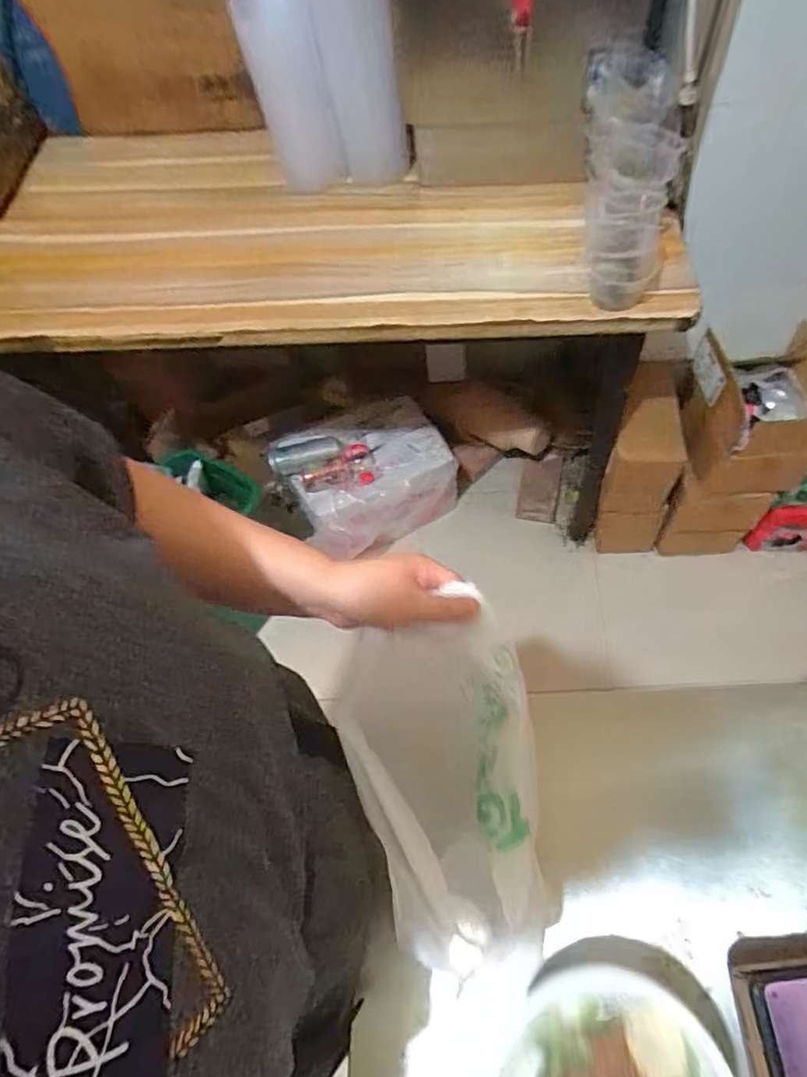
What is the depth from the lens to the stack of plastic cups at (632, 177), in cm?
85.7
